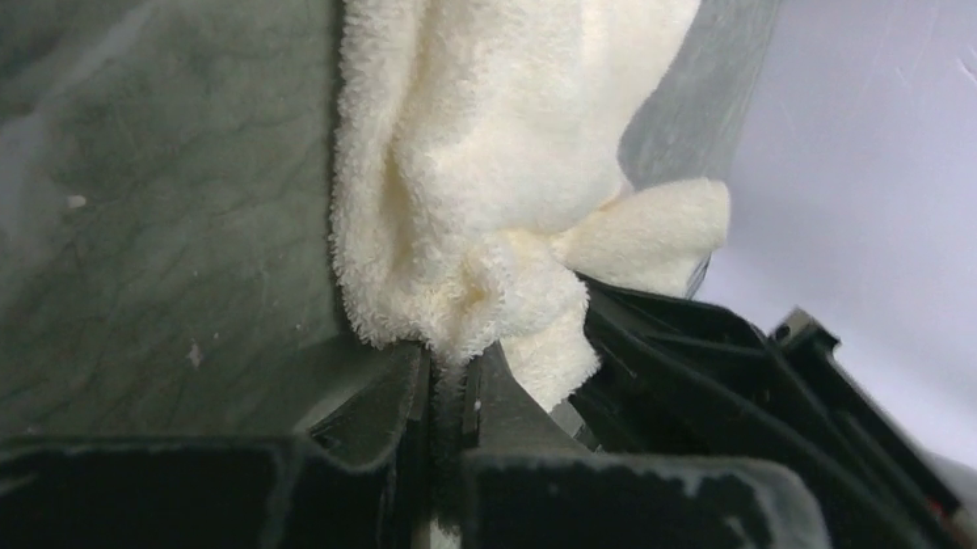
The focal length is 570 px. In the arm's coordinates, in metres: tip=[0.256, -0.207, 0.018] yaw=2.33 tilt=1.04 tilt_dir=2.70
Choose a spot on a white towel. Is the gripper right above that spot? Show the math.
White towel: pixel (509, 47)
Where the gripper would land: (403, 313)
Gap right in the picture ≈ 0.014 m
Gap up in the picture ≈ 0.071 m
Picture right, in the arm's axes = (cos(yaw), sin(yaw)) = (cos(2.33), sin(2.33)) = (-0.688, 0.725)
Picture up, in the arm's axes = (-sin(yaw), cos(yaw)) = (-0.725, -0.688)
Move = gap right × picture right + gap up × picture up = 0.014 × (-0.688, 0.725) + 0.071 × (-0.725, -0.688) = (-0.061, -0.039) m
Target = tip + move = (0.256, -0.207) + (-0.061, -0.039) = (0.195, -0.246) m
Distance to move = √((-0.061)² + (-0.039)²) = 0.072 m
Lined up (within 0.02 m)? 0.072 ≥ 0.02, so no
